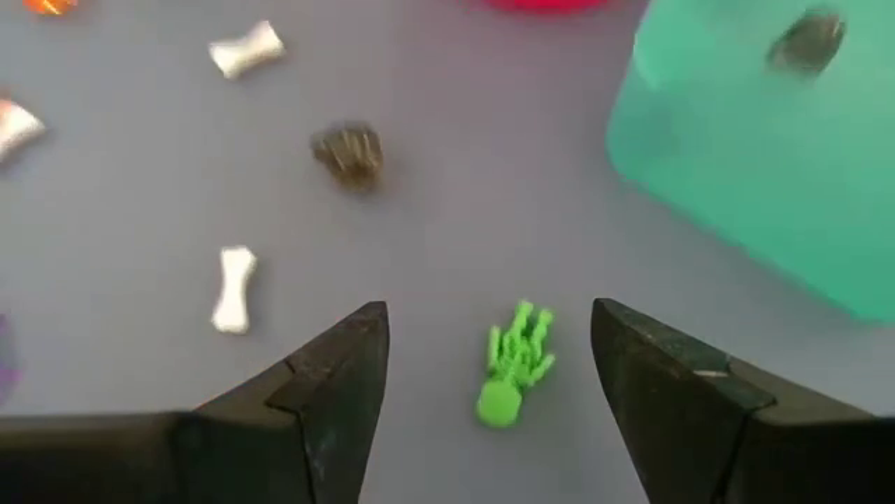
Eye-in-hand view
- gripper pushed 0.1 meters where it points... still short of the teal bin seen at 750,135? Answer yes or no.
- no
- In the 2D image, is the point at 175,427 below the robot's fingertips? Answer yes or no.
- Yes.
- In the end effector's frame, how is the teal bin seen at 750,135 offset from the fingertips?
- 0.100 meters to the right, 0.038 meters up and 0.072 meters forward.
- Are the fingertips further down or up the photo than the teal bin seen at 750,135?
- Down.
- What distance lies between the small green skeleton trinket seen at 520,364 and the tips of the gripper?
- 0.023 meters.
